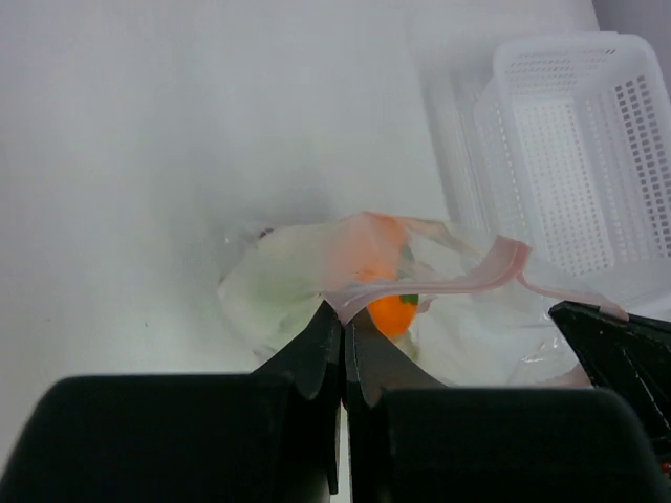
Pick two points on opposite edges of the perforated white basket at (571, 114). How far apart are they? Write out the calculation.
Physical span ≈ 31.5 cm
Opposite edges: (572, 36), (572, 272)
Span in the image = 272 - 36 = 236 px
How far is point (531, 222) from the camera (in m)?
0.450
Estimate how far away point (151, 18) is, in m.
0.450
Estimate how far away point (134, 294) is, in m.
0.419
